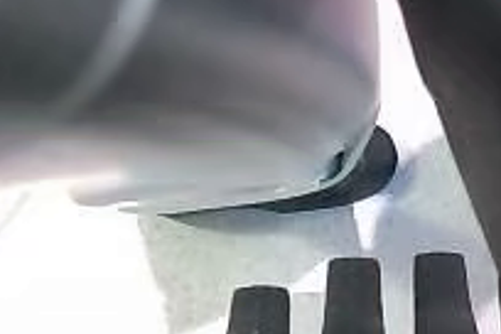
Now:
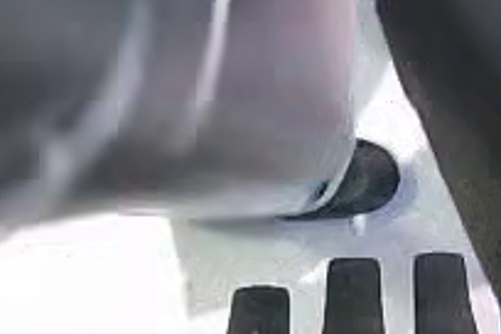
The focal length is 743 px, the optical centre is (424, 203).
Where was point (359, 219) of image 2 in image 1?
[355, 205]
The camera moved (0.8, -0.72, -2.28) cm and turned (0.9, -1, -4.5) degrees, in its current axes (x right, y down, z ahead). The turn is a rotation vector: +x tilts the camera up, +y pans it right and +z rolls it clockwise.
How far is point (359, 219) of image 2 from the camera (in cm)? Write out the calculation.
Same point in image 1: (355, 205)
Lens distortion: small
Without the rotation = (355, 205) rotated by (-0.9, 1, 4.5) degrees = (368, 212)
Shift in x = 368 − 359 = 9 px, too small to triangulate
Estimated depth ≈ 60.6 cm
